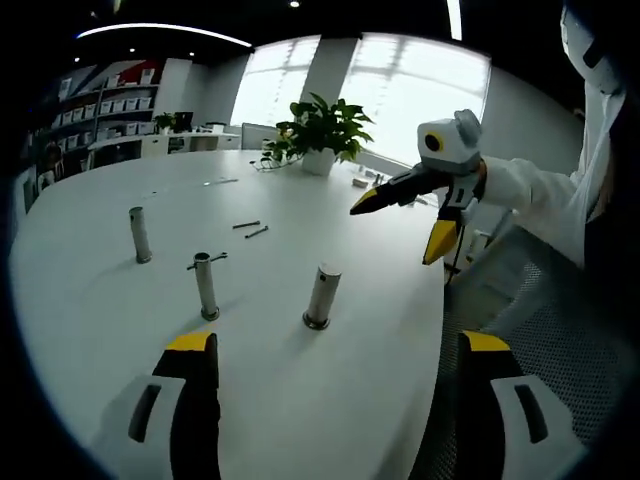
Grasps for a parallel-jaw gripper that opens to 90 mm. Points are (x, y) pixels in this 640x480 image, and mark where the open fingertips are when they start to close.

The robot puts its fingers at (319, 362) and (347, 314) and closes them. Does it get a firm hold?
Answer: No

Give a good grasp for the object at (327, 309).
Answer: [[290, 280], [355, 310]]

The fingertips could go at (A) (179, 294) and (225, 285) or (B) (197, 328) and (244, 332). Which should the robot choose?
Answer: A

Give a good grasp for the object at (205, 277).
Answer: [[186, 272], [229, 301]]

